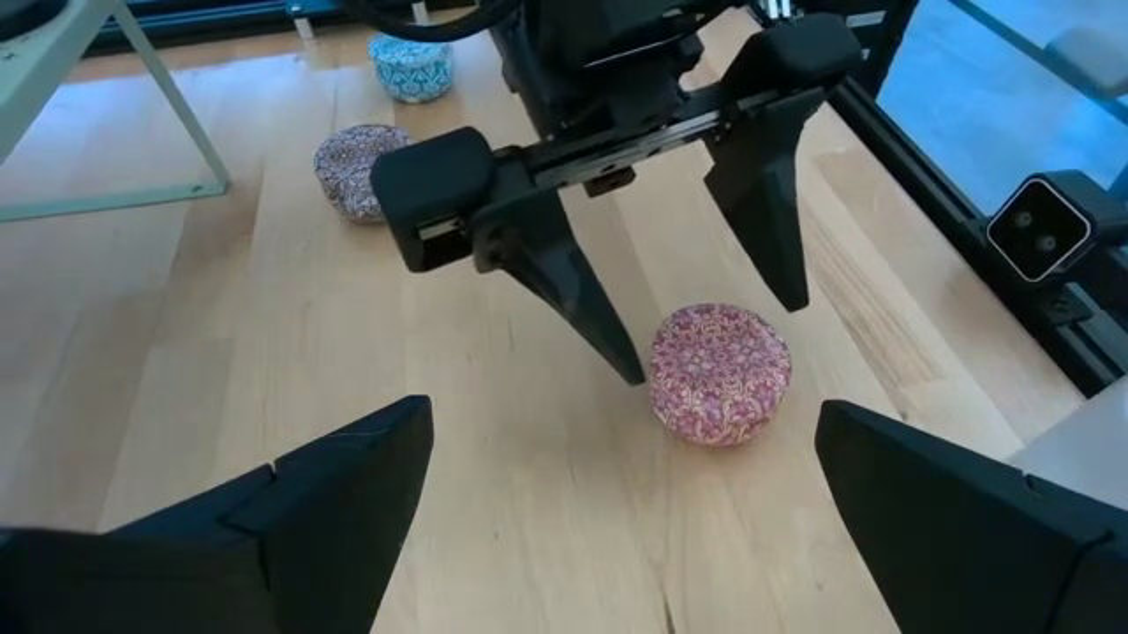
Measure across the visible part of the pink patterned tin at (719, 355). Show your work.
Real size ≈ 6.7 cm
Endpoints: (719, 303), (719, 446)
Size in the image = 446 − 303 = 143 px
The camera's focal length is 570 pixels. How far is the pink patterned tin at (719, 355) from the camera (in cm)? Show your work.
Depth = focal length × real size ÷ size in the image = 570 × 6.7 ÷ 143 = 26.7 cm
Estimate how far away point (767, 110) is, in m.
0.211
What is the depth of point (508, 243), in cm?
20.6
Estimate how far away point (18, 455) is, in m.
0.279
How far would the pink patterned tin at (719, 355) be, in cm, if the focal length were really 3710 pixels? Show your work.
Depth = focal length × real size ÷ size in the image = 3710 × 6.7 ÷ 143 = 173.8 cm
